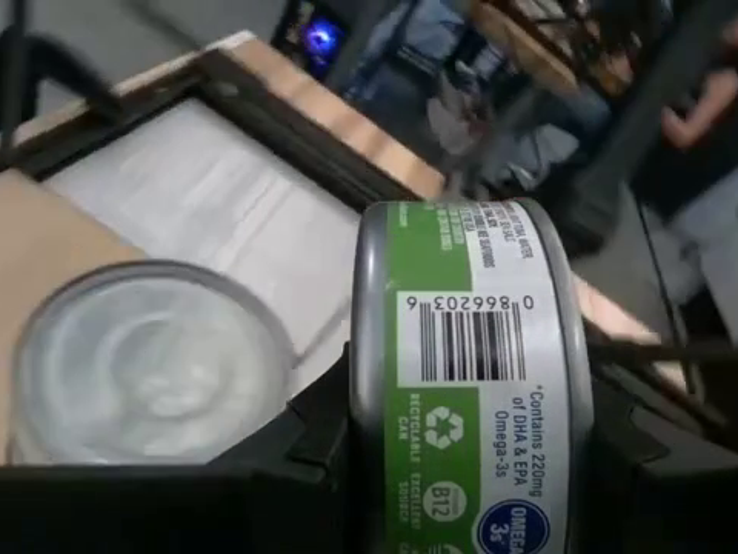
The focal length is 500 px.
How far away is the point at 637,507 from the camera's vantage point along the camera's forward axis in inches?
2.15

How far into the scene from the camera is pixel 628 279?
9.575 feet

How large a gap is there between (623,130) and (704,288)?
303.9 cm

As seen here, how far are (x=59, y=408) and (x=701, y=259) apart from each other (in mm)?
3611

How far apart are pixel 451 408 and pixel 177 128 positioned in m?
0.441

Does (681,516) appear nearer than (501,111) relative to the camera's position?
Yes

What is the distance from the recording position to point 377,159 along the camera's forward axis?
1.915ft

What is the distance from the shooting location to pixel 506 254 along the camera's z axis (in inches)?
3.10

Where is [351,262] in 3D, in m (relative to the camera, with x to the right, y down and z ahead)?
(-0.016, -0.014, 0.466)

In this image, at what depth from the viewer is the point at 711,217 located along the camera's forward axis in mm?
3096

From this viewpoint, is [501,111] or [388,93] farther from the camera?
[388,93]

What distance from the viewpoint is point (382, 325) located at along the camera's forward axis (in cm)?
7.1

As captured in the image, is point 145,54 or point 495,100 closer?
point 145,54

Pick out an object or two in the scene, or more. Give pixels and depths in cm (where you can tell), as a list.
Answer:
- green-label tin (468, 383): 6.6 cm
- silver-grey lid (145, 362)

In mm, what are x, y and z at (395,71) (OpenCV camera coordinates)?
(136, -1023, 2482)

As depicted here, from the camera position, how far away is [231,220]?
414 mm

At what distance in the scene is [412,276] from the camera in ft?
0.250
